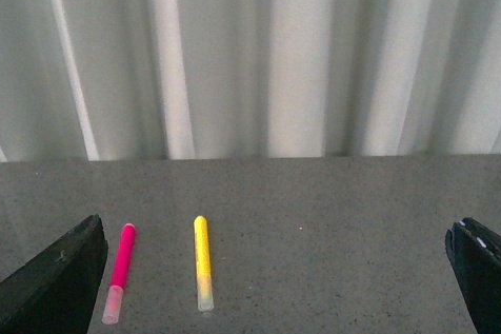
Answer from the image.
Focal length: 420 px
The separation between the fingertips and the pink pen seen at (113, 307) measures 37 centimetres.
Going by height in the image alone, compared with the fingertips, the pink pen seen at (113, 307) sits lower.
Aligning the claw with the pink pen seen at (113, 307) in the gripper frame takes 13 centimetres to the left and 28 centimetres down.
